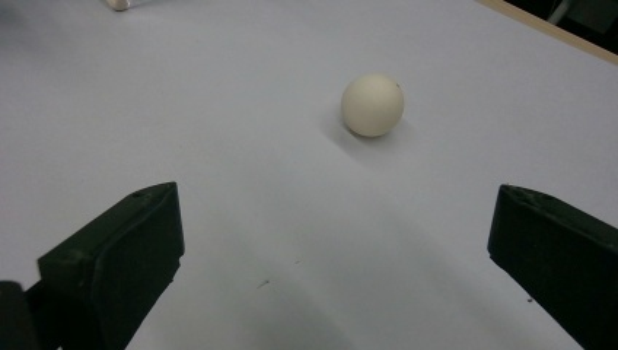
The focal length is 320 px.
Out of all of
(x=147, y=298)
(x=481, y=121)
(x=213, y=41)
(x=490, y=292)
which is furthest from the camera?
(x=213, y=41)

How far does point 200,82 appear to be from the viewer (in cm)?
22.7

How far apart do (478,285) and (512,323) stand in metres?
0.021

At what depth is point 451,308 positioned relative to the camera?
0.500 feet

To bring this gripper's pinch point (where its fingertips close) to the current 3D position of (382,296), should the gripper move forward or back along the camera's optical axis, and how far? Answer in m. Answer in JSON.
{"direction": "forward", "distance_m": 0.040}

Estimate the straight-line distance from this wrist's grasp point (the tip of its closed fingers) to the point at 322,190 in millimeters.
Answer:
72

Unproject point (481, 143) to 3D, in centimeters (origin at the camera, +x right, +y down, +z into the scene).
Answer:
(12.3, -2.3, 22.2)

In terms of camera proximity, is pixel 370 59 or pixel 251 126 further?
pixel 370 59

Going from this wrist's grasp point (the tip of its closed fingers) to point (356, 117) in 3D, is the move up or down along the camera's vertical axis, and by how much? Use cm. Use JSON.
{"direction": "up", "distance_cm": 4.4}

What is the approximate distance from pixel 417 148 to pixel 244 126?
0.116 meters

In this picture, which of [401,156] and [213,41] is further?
[213,41]

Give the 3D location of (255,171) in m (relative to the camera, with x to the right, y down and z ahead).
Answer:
(-0.031, -0.003, 0.187)

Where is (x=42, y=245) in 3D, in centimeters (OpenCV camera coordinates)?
(-12.5, 3.3, 14.8)

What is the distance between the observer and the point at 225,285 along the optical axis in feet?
0.484

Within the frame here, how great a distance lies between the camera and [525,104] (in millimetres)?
254

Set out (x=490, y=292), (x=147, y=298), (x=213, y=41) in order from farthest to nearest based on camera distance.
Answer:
(x=213, y=41), (x=490, y=292), (x=147, y=298)

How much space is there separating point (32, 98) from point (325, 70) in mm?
199

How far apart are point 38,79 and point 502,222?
276 millimetres

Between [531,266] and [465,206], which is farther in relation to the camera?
[465,206]

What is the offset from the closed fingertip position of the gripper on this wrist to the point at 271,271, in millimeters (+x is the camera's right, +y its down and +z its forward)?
(-26, 39, 41)

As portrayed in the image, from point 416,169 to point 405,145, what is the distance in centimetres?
2.1

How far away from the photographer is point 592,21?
1.191 meters

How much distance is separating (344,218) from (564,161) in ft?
0.560

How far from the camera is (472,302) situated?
6.11 inches

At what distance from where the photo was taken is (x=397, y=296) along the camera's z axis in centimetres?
15.3

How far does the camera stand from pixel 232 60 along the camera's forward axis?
24.5 centimetres

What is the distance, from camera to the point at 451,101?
0.247 metres
